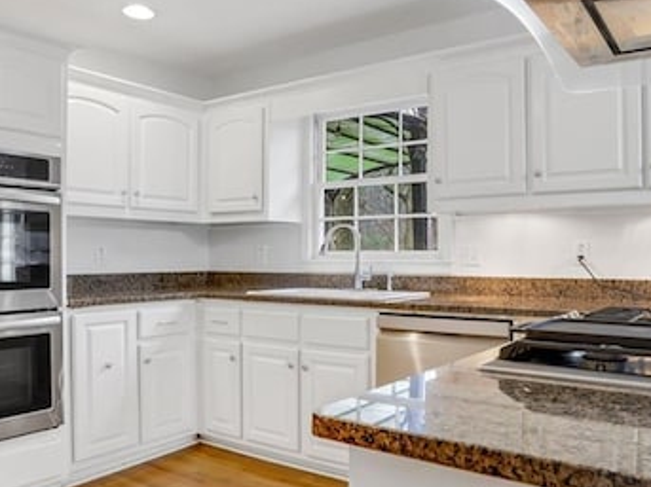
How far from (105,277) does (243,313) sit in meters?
1.08

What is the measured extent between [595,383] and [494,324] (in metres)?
1.57

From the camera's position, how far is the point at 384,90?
11.2 feet

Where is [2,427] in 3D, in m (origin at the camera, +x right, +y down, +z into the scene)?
(-1.41, 0.81, 2.77)

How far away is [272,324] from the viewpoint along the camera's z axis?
3339 millimetres

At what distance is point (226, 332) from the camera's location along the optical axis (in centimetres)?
357

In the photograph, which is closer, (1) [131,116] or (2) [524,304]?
(2) [524,304]

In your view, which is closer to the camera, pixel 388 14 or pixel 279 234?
pixel 388 14

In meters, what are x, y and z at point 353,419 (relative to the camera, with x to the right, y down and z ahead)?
(0.04, 0.25, 0.87)

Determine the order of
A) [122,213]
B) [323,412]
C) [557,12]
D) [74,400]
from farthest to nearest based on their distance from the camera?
[122,213]
[74,400]
[557,12]
[323,412]

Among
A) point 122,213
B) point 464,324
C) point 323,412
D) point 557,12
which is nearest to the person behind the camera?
point 323,412

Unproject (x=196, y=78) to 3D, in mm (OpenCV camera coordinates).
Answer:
(-944, -1216, 4701)

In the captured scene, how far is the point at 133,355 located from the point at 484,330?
191cm

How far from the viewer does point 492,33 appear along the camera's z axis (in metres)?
3.36

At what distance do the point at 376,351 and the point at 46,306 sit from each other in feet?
5.09

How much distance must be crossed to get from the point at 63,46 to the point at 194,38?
109 cm

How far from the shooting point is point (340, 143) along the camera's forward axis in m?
4.12

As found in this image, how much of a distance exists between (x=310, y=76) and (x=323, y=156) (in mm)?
516

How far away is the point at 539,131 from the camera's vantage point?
283cm

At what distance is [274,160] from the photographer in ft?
12.8

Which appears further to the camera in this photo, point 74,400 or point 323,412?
point 74,400

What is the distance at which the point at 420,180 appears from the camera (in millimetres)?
3681

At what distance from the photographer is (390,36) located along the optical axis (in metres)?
3.75
